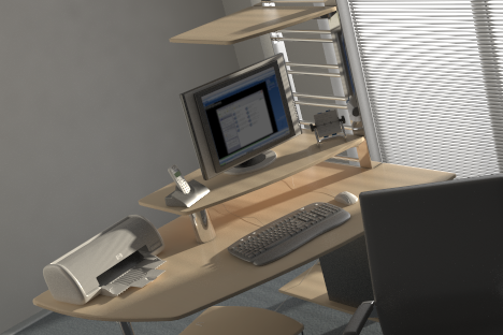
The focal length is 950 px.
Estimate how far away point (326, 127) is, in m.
4.091
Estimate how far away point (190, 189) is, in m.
3.774
